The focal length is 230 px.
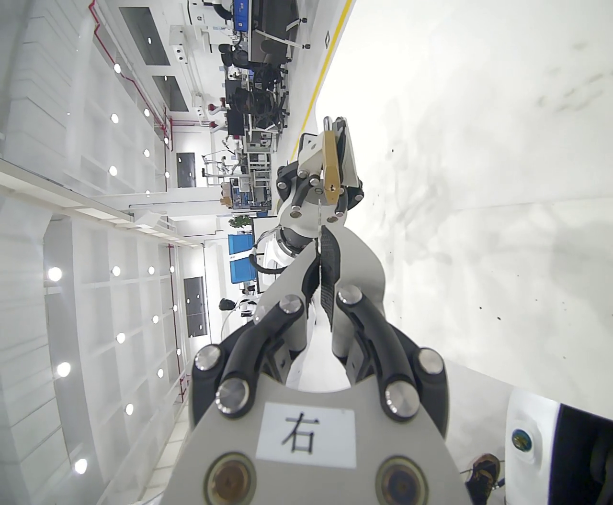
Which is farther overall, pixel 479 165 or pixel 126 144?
pixel 126 144

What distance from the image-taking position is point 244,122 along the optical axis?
14.329ft

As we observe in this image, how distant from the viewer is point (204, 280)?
5941 millimetres

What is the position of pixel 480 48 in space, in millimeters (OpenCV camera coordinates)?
(148, -180, 198)

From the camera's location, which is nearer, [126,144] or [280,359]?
[280,359]

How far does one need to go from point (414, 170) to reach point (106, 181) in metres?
5.374

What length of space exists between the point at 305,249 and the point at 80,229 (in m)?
4.909

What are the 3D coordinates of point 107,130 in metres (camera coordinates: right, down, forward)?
(-3.914, -2.103, 3.890)

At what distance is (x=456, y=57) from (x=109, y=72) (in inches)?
249.95

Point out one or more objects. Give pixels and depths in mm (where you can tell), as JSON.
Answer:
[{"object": "lock", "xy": [330, 165], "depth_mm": 165}, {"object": "key", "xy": [318, 222]}]

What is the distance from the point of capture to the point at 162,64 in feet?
16.068

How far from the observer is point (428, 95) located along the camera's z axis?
0.263 meters

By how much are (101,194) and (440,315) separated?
5.269 metres

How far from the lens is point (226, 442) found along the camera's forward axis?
1.98 inches

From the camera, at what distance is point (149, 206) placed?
4.336 metres

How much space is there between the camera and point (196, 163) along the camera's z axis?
6.135 metres

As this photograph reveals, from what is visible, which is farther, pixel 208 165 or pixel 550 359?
pixel 208 165

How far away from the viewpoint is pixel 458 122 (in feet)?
0.764
